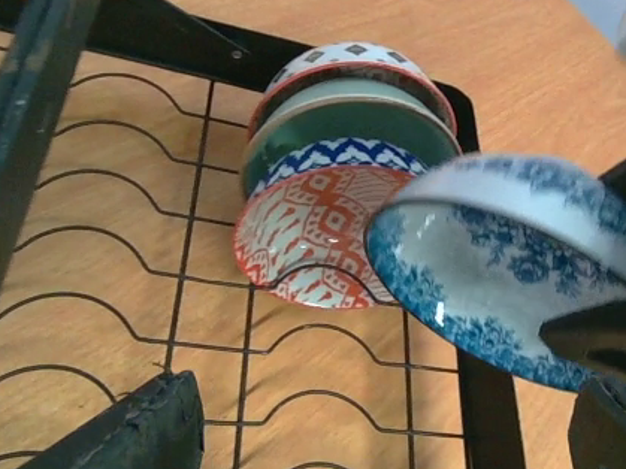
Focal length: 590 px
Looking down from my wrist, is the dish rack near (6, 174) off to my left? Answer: yes
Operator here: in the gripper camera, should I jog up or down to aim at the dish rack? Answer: up
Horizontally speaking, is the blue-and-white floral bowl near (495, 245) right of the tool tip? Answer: yes
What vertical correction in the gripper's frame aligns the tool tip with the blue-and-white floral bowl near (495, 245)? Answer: down: 1.7 inches
